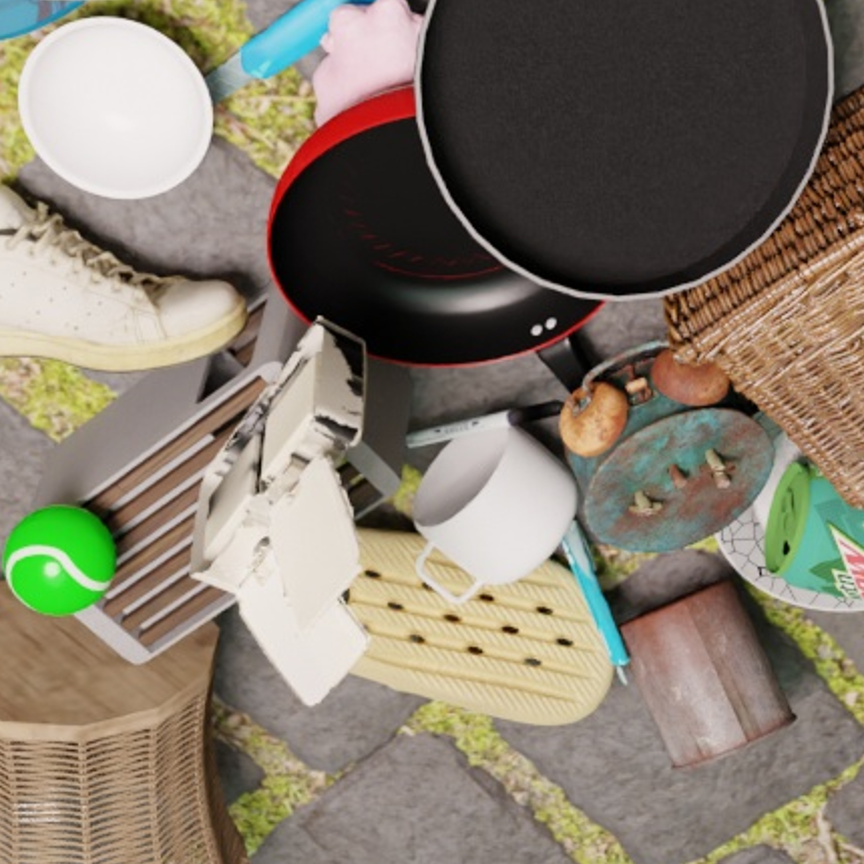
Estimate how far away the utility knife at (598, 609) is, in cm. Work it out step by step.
Opposite edges: (568, 526), (623, 679)
Actual size across the view ≈ 10.8 cm
Size in the image = √((623 - 568)² + (679 - 526)²) = 163 px
Focal length ≈ 1840 px
Distance from the camera = focal length × actual size / size in the image = 1840 × 10.8 / 163 = 121.9 cm
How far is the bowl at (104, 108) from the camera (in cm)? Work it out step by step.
Opposite edges: (17, 108), (213, 108)
Actual size across the view ≈ 11.2 cm
Size in the image = 213 - 17 = 196 px
Distance from the camera = focal length × actual size / size in the image = 1840 × 11.2 / 196 = 105.1 cm
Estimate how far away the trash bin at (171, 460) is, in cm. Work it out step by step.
Opposite edges: (76, 615), (411, 382)
Actual size across the view ≈ 25.6 cm
Size in the image = √((411 - 76)² + (615 - 382)²) = 408 px
Distance from the camera = focal length × actual size / size in the image = 1840 × 25.6 / 408 = 115.5 cm
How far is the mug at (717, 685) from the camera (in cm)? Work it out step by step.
Opposite edges: (672, 601), (737, 749)
Actual size across the view ≈ 10.9 cm
Size in the image = √((737 - 672)² + (749 - 601)²) = 162 px
Distance from the camera = focal length × actual size / size in the image = 1840 × 10.9 / 162 = 123.8 cm
